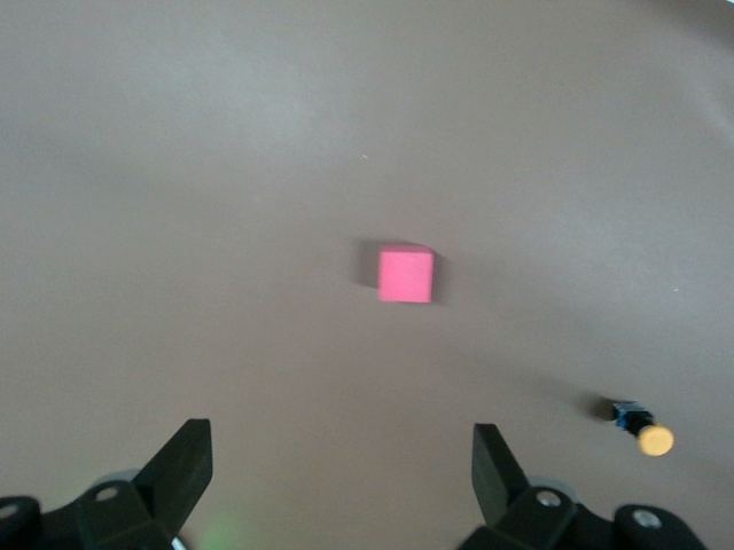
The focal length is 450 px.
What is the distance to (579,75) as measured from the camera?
1.715ft

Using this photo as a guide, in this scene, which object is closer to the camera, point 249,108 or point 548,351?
point 249,108

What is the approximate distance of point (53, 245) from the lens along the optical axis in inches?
23.71

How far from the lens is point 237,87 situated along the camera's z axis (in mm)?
547

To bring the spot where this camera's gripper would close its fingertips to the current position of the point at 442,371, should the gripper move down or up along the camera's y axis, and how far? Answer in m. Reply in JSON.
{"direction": "down", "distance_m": 0.063}

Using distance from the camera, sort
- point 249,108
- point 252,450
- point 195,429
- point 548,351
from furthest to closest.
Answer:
point 252,450 > point 548,351 > point 249,108 > point 195,429

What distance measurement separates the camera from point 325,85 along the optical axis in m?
0.54

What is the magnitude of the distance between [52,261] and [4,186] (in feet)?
0.38

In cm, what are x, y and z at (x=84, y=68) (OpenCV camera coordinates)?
(-35.9, -26.6, 55.3)

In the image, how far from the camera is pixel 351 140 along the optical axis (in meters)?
0.55

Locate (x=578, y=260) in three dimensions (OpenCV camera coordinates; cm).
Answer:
(26.6, -2.5, 56.6)

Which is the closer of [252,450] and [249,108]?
[249,108]

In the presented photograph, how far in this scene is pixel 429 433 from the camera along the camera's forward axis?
0.63m

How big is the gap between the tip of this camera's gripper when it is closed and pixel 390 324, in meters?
0.43

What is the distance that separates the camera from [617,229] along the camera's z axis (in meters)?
0.56

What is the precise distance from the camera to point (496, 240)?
1.860ft

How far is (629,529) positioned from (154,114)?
62.9 cm

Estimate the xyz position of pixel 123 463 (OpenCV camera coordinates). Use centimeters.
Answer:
(-37.3, 27.7, 66.4)

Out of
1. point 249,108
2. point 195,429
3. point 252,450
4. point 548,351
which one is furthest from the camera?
point 252,450

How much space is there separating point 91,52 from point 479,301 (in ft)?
1.92

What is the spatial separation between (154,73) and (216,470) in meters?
0.55

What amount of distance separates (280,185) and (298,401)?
300mm

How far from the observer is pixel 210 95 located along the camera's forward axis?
551mm

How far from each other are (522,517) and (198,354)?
594 millimetres

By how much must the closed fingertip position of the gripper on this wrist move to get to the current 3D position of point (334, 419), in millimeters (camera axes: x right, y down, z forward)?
(-41, 137, 466)

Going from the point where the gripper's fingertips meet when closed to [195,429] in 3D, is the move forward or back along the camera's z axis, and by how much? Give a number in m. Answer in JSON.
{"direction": "back", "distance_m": 0.026}

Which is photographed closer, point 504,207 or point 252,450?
point 504,207
